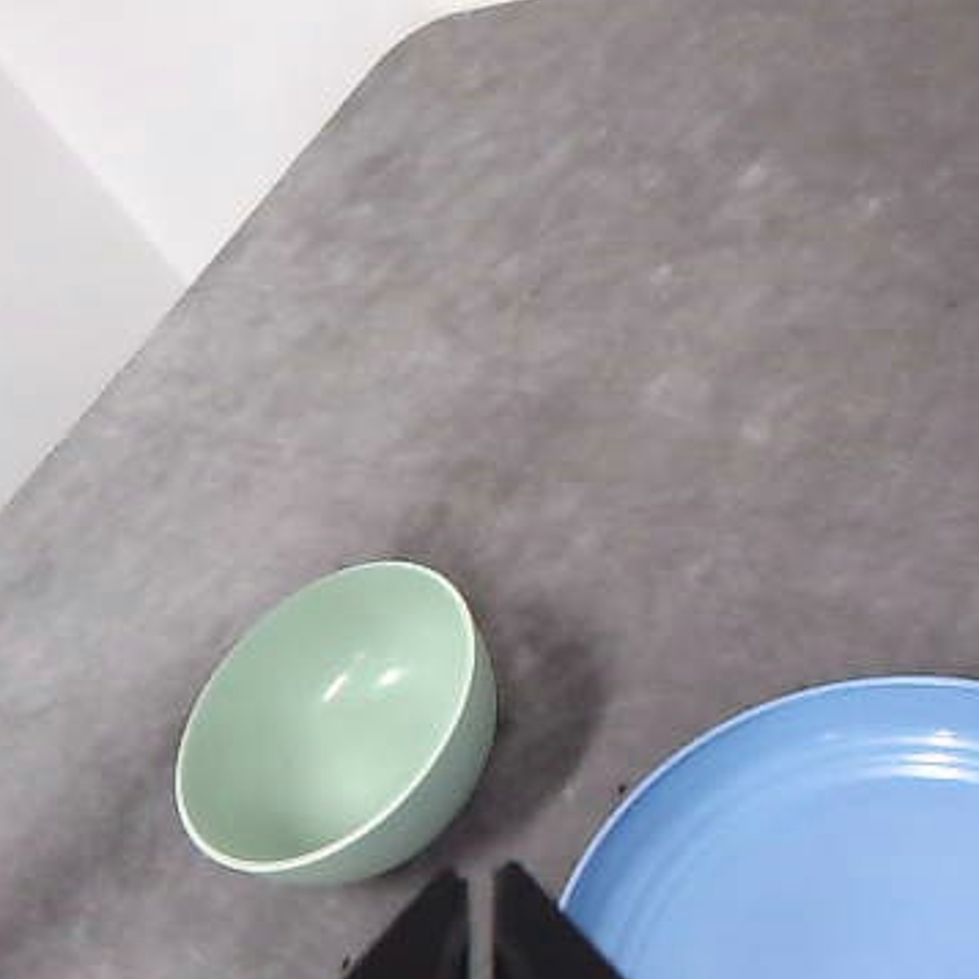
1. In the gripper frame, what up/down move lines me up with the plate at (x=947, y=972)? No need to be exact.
down by 15 cm
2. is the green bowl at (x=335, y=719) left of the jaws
yes
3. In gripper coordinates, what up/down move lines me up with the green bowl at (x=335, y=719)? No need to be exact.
down by 17 cm
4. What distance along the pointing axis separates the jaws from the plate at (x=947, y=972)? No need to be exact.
18 cm
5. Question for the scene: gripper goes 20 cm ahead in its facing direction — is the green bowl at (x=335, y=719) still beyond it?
yes
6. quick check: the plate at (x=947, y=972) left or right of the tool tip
right
